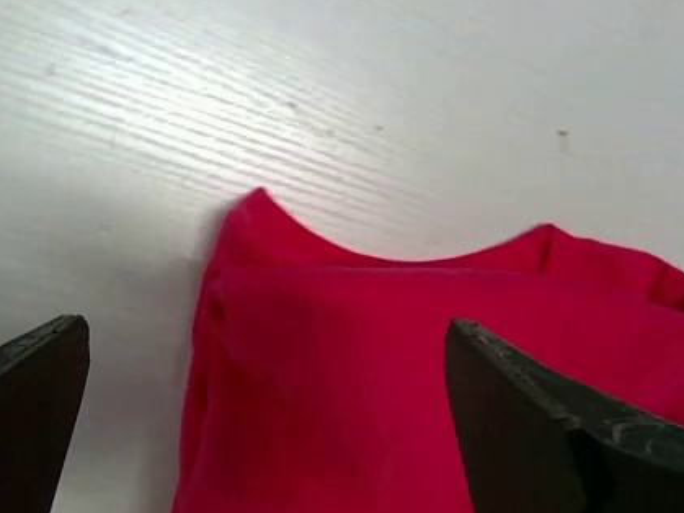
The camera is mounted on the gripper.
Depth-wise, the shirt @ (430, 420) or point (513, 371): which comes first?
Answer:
Point (513, 371) sits closer.
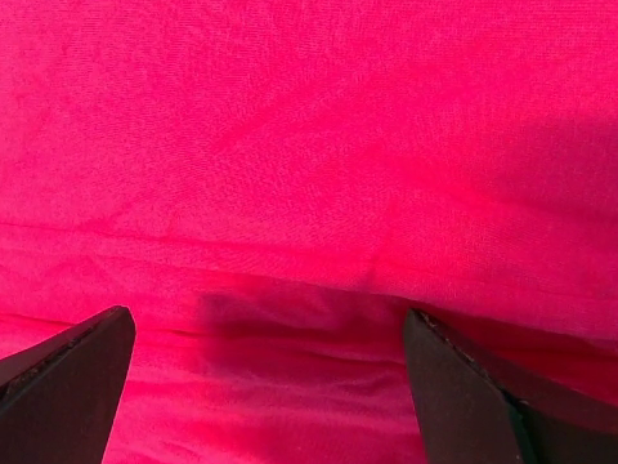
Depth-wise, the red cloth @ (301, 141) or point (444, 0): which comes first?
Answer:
Point (444, 0) sits closer.
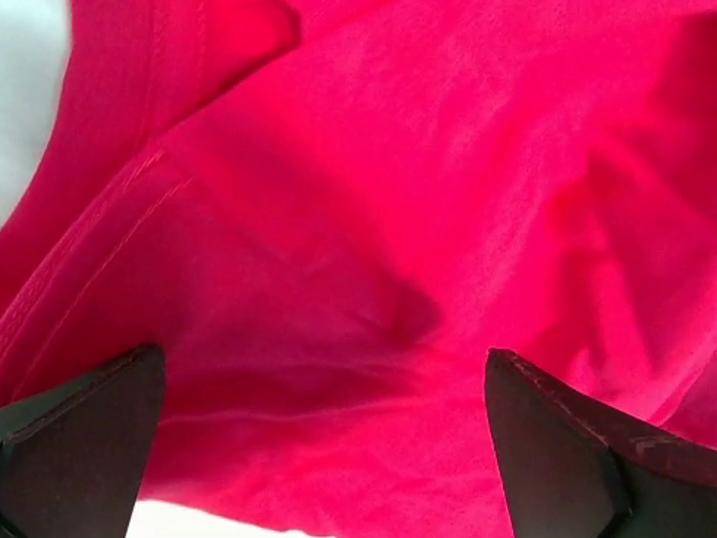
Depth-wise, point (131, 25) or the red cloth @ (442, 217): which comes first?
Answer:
Point (131, 25) sits closer.
